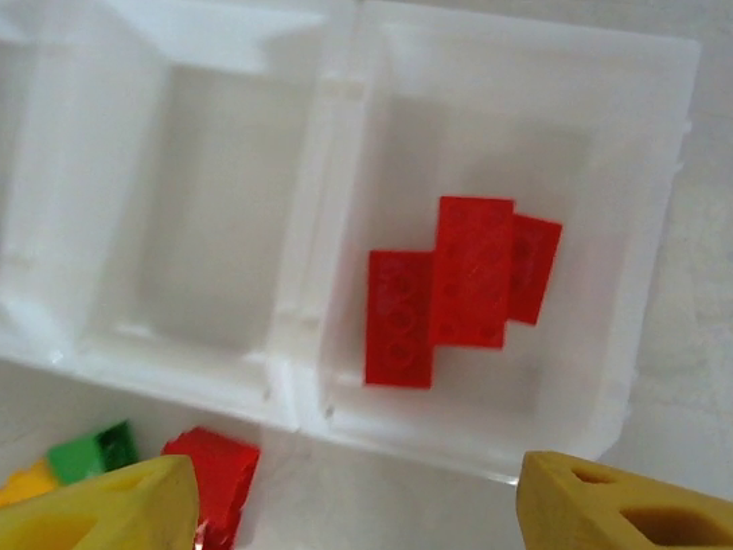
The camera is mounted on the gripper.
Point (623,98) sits 0.194 meters from the camera.
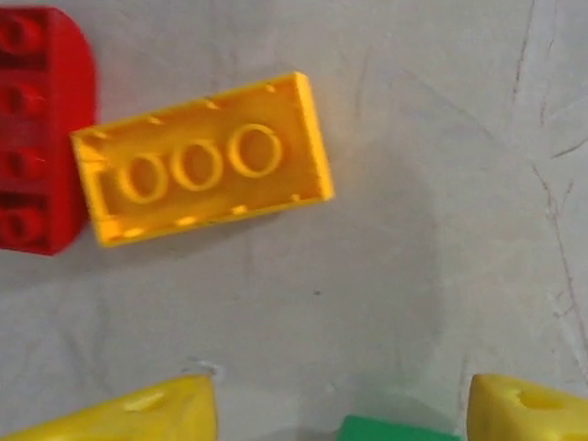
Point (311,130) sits 0.129 meters from the camera.
